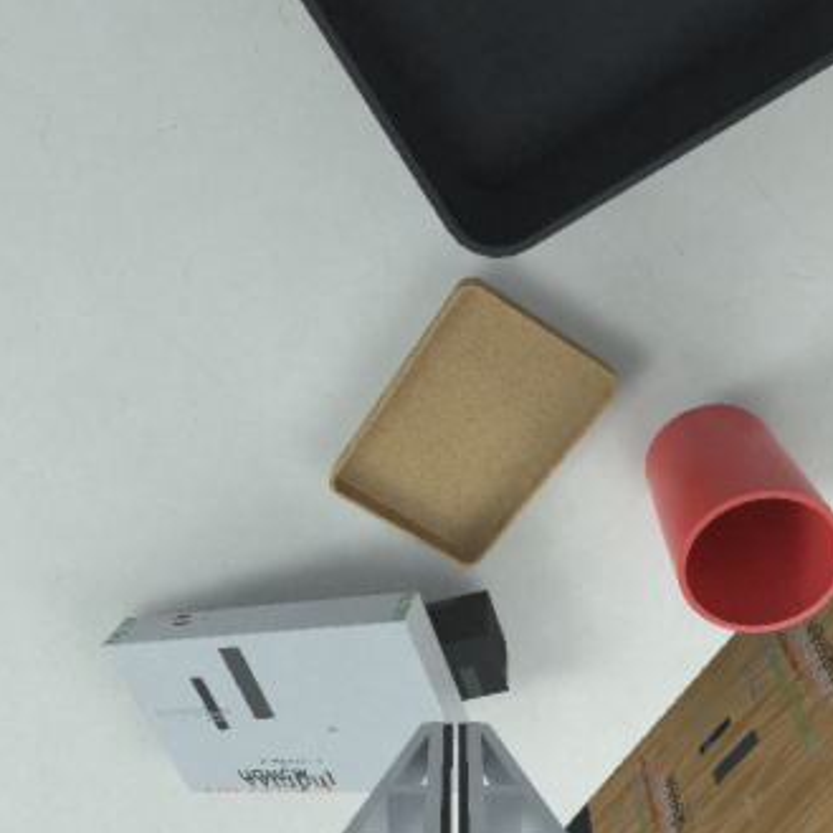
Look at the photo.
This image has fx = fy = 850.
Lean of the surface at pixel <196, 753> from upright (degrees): 77
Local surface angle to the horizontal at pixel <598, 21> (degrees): 0
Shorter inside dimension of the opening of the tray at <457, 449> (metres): 0.10
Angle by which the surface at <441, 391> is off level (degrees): 0
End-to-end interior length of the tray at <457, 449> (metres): 0.14
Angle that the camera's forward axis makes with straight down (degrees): 25
